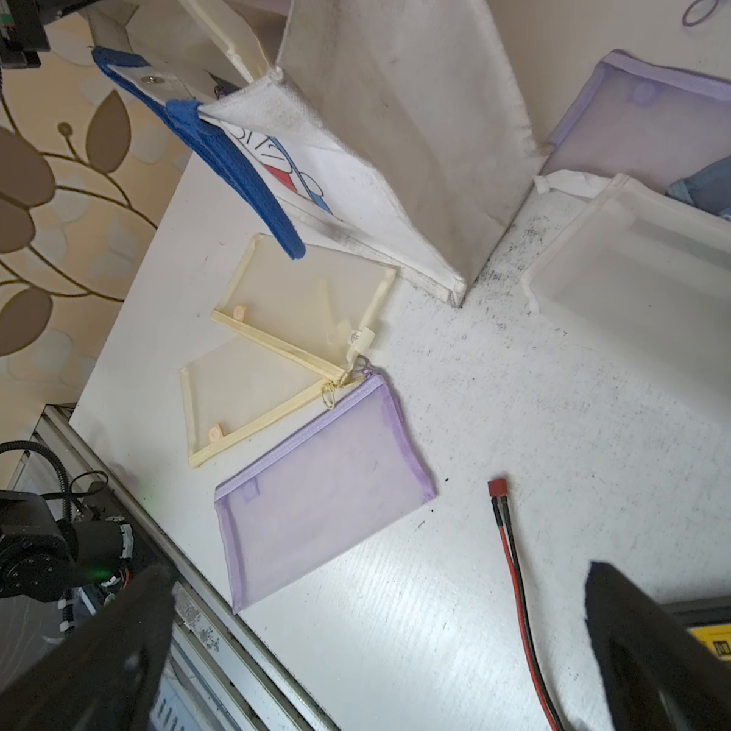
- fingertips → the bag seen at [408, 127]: 24.7 cm
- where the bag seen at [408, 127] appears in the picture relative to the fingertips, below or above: above
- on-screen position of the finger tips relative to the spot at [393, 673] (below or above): above
